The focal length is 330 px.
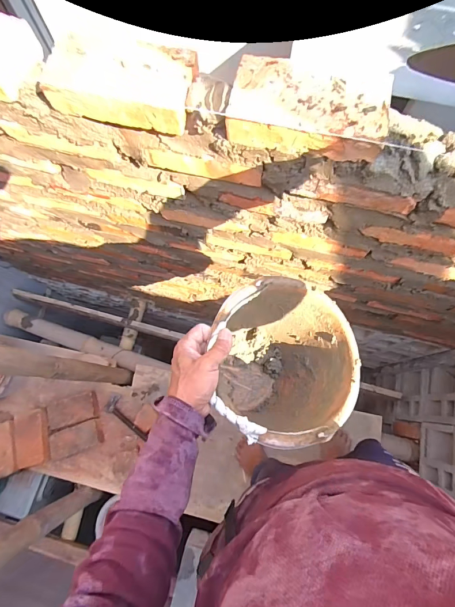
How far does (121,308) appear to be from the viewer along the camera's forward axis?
1808 millimetres

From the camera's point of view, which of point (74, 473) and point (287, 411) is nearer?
point (287, 411)

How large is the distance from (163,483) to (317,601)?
0.20 meters

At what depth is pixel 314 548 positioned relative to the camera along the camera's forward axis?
0.23 m

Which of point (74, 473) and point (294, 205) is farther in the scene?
point (74, 473)

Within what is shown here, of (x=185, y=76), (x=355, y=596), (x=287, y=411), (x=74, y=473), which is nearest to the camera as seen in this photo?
(x=355, y=596)

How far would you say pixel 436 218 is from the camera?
481 millimetres

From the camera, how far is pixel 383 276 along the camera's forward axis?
68.7 cm

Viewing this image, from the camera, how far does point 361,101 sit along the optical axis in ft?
1.31

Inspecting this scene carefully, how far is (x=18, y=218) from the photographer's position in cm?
92.1

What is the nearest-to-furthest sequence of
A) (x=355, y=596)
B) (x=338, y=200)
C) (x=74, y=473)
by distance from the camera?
(x=355, y=596) → (x=338, y=200) → (x=74, y=473)

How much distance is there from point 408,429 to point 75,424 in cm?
123.9

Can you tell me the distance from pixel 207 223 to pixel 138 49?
0.30 m

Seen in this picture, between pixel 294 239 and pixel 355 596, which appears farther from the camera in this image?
pixel 294 239

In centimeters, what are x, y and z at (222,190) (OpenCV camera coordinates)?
(-0.8, -18.9, 55.9)

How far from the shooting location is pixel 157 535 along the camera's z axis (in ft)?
1.08

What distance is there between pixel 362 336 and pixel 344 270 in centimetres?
53.3

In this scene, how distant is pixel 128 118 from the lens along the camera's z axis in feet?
1.49

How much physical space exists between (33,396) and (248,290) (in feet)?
4.23

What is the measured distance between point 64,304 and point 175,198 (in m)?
1.07

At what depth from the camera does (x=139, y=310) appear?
1.50 metres

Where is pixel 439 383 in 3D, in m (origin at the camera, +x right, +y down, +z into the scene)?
(0.686, 0.259, 1.085)

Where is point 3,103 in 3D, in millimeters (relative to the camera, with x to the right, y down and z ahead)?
(-328, -292, 490)
